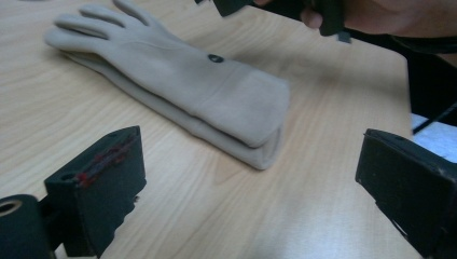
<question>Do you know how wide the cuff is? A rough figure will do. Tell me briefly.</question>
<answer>Something like 6cm.</answer>
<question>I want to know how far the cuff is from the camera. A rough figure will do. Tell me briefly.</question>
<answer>Estimated at 17cm.</answer>
